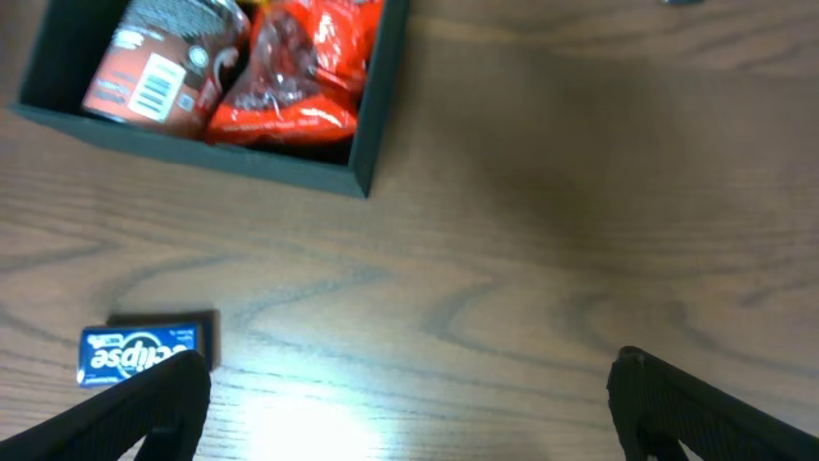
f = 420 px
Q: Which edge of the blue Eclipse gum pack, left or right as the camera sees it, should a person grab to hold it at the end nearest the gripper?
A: right
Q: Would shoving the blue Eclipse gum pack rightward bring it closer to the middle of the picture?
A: yes
